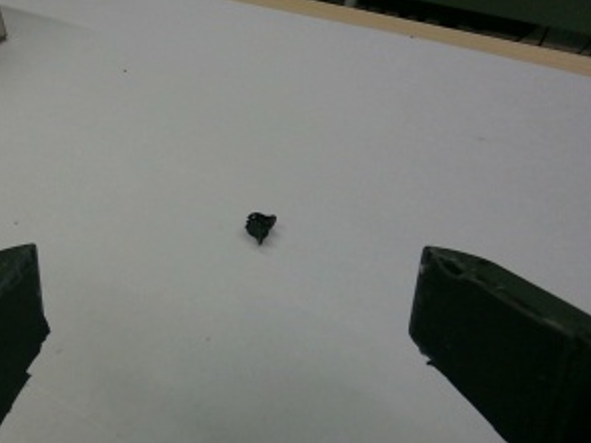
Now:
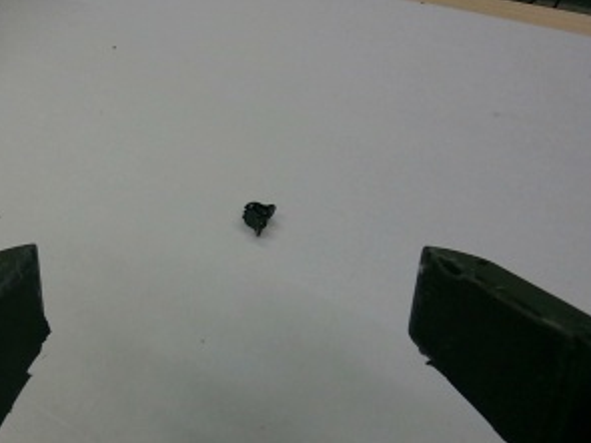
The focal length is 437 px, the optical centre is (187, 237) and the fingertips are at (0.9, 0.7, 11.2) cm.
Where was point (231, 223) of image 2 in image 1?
[233, 232]
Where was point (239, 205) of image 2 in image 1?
[242, 215]
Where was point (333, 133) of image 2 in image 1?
[330, 151]
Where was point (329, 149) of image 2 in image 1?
[327, 166]
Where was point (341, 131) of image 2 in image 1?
[338, 150]
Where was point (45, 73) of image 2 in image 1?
[59, 92]
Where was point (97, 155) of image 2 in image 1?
[106, 168]
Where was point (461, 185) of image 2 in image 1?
[454, 201]
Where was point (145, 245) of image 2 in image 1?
[152, 251]
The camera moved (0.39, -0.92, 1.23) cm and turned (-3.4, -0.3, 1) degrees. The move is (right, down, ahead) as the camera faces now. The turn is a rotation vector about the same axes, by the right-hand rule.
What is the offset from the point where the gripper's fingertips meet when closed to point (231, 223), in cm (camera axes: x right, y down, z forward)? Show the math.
Match in image 1: (233, 232)
Lens distortion: small
Corrected for the turn = (233, 232) rotated by (3.4, 0.3, -1) degrees = (235, 205)
Parallax in y = 205 - 223 = -18 px
Pixels from centre = 205 - 237 = -32 px
Depth = (focal length × move down - pixels from centre × move ahead) / parallax = (437 × (-0.92) - (-32) × 1.23) / (-18) = (-402.04 - (-39.36)) / (-18) = -362.68 / (-18) = 20.1 cm
Right of the camera = (x - centre x) × depth / focal length = (231 - 187) × 20.1 / 437 = 2.0 cm
Down from the camera = (y - centre y) × depth / focal length = (223 - 237) × 20.1 / 437 = -0.6 cm
Offset = (right, down, depth) - fingertips = (2.0, -0.6, 20.1) - (0.9, 0.7, 11.2) = (1.1, -1.3, 8.9) cm
Between the fingers? no
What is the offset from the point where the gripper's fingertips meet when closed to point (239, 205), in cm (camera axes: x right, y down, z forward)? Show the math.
Match in image 1: (242, 215)
Lens distortion: small
Corrected for the turn = (242, 215) rotated by (3.4, 0.3, -1) degrees = (244, 188)
Parallax in y = 188 - 205 = -17 px
Pixels from centre = 188 - 237 = -49 px
Depth = (focal length × move down - pixels from centre × move ahead) / parallax = (437 × (-0.92) - (-49) × 1.23) / (-17) = (-402.04 - (-60.27)) / (-17) = -341.77 / (-17) = 20.1 cm
Right of the camera = (x - centre x) × depth / focal length = (239 - 187) × 20.1 / 437 = 2.4 cm
Down from the camera = (y - centre y) × depth / focal length = (205 - 237) × 20.1 / 437 = -1.5 cm
Offset = (right, down, depth) - fingertips = (2.4, -1.5, 20.1) - (0.9, 0.7, 11.2) = (1.5, -2.2, 8.9) cm
Between the fingers? no
